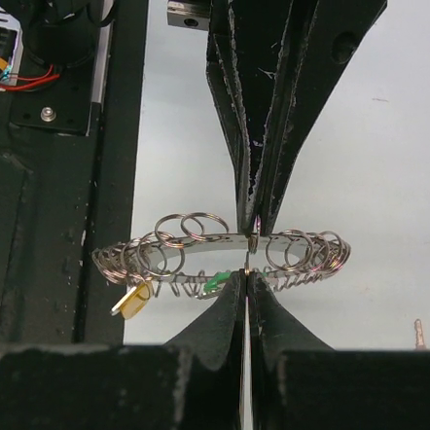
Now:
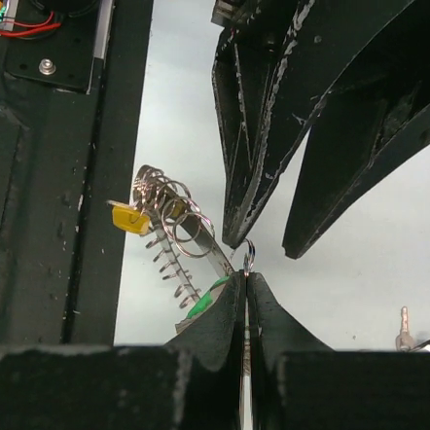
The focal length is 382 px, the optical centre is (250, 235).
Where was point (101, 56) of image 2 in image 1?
[98, 101]
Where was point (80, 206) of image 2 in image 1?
[83, 241]
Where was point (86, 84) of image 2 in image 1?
[84, 126]
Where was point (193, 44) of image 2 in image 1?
[184, 82]
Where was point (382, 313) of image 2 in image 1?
[395, 328]
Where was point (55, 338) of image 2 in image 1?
hidden
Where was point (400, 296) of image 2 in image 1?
[411, 309]
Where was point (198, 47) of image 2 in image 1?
[190, 84]
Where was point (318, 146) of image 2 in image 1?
moved
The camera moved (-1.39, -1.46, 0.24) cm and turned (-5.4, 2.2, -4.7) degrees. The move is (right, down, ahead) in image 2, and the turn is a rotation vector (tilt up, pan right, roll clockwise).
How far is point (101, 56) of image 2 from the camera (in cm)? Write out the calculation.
Same point in image 1: (98, 101)
Lens distortion: small
Corrected for the turn = (98, 101) rotated by (5.4, -2.2, 4.7) degrees = (88, 43)
Shift in x = 88 - 101 = -13 px
Pixels from centre = 88 - 250 = -162 px
Depth = (focal length * move right - pixels from centre * move ahead) / shift = (382 * (-1.39) - (-162) * 0.24) / (-13) = (-530.98 - (-38.88)) / (-13) = -492.1 / (-13) = 37.9 cm
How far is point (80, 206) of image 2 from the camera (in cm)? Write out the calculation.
Same point in image 1: (83, 241)
Lens distortion: small
Corrected for the turn = (83, 241) rotated by (5.4, -2.2, 4.7) degrees = (66, 190)
Shift in y = 190 - 206 = -16 px
Pixels from centre = 190 - 235 = -45 px
Depth = (focal length * move down - pixels from centre * move ahead) / shift = (382 * (-1.46) - (-45) * 0.24) / (-16) = (-557.72 - (-10.8)) / (-16) = -546.92 / (-16) = 34.2 cm
